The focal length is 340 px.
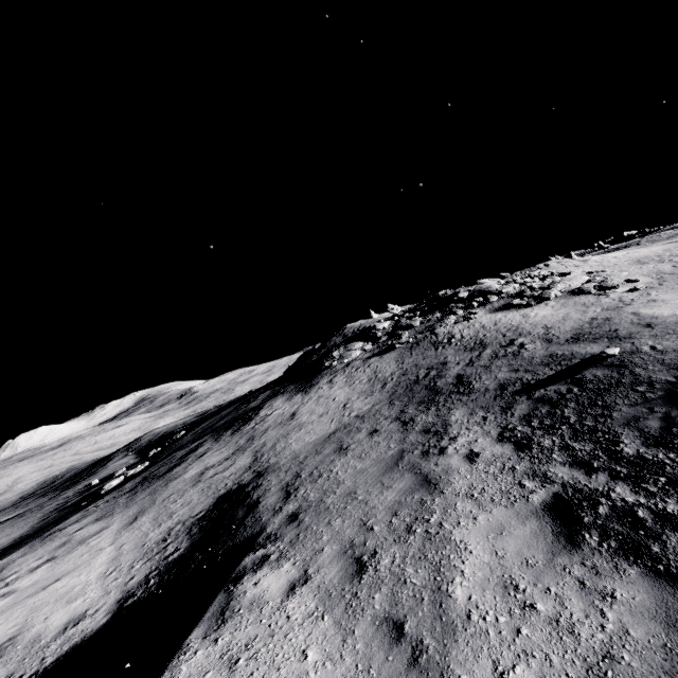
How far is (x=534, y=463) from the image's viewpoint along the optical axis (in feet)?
20.6

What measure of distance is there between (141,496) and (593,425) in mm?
14521

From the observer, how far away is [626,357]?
9000 mm

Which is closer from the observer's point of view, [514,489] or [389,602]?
[389,602]

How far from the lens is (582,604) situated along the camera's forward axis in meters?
3.52

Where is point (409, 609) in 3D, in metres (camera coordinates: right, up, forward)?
(0.86, -3.29, 4.12)

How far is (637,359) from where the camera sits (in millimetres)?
8672

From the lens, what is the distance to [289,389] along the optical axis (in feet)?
70.8

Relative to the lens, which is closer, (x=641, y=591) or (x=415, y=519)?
(x=641, y=591)

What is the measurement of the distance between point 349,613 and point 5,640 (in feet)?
26.4

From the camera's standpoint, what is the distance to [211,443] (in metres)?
16.2

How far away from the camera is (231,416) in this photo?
21.4 meters

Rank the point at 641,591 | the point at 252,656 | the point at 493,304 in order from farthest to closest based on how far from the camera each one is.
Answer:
the point at 493,304, the point at 252,656, the point at 641,591

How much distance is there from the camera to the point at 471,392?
1097 cm

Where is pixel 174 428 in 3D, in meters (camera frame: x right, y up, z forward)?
(-32.28, -17.54, 66.44)

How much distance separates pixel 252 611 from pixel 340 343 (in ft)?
79.5

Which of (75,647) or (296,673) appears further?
(75,647)

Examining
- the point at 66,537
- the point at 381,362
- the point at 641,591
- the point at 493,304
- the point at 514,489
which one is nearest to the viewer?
the point at 641,591

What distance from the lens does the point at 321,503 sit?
7789 millimetres

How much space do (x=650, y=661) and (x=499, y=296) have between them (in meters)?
21.1

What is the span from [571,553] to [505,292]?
20220 millimetres

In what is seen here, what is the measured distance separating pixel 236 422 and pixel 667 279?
2268 cm

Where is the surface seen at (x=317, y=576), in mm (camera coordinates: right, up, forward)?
(-345, -3782, 5391)
